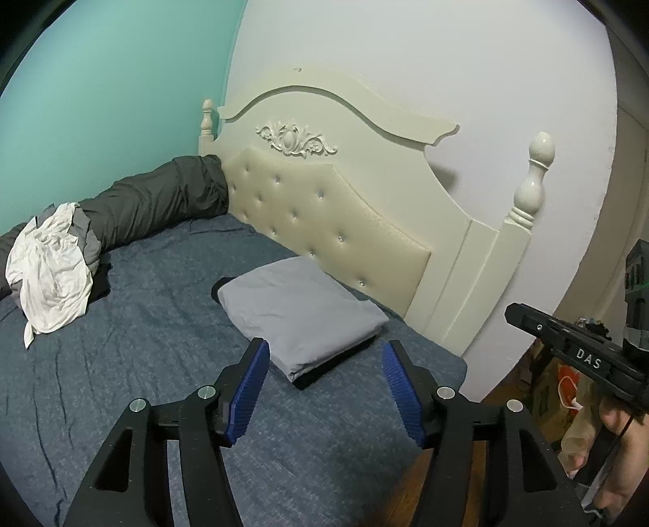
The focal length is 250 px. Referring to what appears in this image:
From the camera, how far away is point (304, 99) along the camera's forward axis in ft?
2.02

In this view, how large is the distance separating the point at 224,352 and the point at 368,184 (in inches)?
21.03

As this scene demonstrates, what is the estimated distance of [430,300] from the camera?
23.38 inches

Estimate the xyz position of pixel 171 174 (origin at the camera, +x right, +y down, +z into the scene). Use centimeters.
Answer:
(-68.9, -44.8, 88.6)

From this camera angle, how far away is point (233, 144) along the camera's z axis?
92.5 cm

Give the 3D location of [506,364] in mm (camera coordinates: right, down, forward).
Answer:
(536, 268, 561)

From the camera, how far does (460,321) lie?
1.768ft

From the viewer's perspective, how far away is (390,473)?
1.043 ft

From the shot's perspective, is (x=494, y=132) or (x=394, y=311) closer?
(x=494, y=132)

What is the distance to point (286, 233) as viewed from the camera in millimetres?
847

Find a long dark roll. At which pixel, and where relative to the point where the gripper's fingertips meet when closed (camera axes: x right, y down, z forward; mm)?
(163,203), offset (-685, -334, 720)

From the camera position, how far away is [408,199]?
1.782ft

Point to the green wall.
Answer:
(102, 101)

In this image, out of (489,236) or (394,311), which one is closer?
(489,236)

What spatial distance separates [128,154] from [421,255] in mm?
1346

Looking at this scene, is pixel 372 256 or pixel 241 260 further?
pixel 241 260

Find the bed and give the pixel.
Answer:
[163, 385]

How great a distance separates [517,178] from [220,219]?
1.10m

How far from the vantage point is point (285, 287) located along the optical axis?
0.59 metres

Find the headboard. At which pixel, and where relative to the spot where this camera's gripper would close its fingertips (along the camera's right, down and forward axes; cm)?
(345, 210), offset (5.2, -20.9, 52.7)

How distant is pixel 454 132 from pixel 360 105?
24.2 cm
